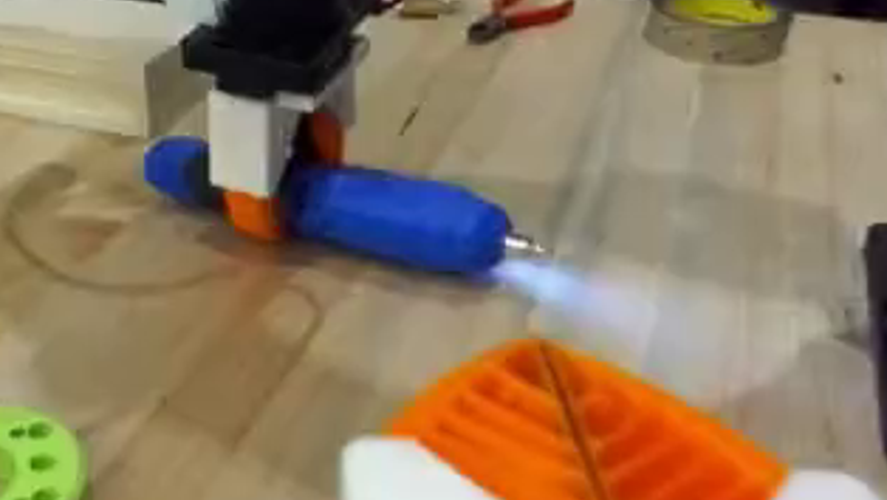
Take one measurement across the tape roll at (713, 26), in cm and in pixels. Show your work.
Physical size ≈ 10.0 cm
Edge pixels: (649, 19), (786, 36)
Size in the image = √((786 - 649)² + (36 - 19)²) = 138 px
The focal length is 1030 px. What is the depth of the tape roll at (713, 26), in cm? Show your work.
Depth = focal length · physical size / size in the image = 1030 · 10.0 / 138 = 74.6 cm
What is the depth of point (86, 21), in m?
0.711
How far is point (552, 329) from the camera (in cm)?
48.8
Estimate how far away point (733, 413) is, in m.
0.435
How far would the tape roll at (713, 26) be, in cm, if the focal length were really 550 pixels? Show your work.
Depth = focal length · physical size / size in the image = 550 · 10.0 / 138 = 39.9 cm
